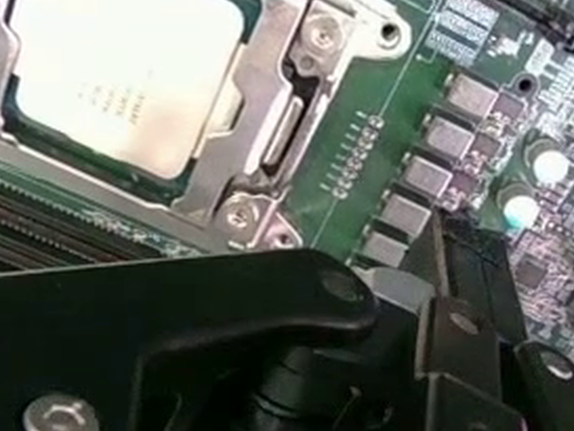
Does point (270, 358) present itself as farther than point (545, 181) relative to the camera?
No

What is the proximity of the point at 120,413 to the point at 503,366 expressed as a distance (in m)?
0.067

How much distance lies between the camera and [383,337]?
4.59 inches

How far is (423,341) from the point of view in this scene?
11.3cm

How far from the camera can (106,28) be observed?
182 mm

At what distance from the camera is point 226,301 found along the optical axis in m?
0.101

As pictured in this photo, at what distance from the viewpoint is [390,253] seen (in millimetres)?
197

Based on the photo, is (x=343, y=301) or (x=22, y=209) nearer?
(x=343, y=301)

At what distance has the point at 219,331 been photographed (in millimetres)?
96

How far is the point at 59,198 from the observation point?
207 millimetres

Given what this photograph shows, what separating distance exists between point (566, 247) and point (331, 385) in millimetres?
111

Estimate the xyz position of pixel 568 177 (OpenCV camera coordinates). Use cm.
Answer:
(6.6, -0.9, 19.1)

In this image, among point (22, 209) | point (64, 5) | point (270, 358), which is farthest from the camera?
point (22, 209)

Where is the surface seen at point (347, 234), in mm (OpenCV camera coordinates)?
(15, 5, 204)

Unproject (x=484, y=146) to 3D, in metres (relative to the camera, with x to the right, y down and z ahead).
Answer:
(0.045, -0.016, 0.190)

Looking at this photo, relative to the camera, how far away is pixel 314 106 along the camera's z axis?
18.7 cm

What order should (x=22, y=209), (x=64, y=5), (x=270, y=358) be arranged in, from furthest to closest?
1. (x=22, y=209)
2. (x=64, y=5)
3. (x=270, y=358)

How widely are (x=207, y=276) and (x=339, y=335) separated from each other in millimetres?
19

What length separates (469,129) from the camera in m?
0.183

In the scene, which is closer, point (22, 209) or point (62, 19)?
point (62, 19)

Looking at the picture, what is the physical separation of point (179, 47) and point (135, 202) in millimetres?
41

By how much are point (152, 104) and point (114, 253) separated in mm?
43
